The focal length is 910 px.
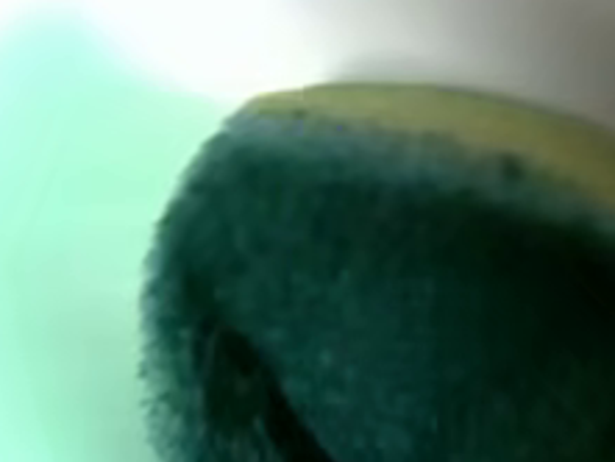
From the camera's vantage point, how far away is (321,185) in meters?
0.08

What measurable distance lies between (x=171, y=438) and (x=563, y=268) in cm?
4.0

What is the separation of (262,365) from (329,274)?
11 mm

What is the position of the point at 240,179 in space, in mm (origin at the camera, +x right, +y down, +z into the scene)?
(-6, -5, 82)

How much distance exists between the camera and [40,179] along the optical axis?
91 millimetres

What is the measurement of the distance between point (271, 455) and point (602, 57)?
50mm

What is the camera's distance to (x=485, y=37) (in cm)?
8.7

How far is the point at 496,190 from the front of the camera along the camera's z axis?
0.259ft

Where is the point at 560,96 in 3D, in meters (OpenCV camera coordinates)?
(0.025, -0.014, 0.088)

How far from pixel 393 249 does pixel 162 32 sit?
1.20 inches

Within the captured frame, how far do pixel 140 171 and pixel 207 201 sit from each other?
1.1 centimetres

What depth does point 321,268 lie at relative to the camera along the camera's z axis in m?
0.08

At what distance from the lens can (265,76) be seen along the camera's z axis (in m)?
0.09

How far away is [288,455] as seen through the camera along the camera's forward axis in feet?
0.27

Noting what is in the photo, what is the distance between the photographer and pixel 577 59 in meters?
0.09

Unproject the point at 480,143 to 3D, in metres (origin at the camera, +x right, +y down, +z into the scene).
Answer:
(0.016, -0.008, 0.081)

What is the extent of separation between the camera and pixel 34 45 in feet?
0.29
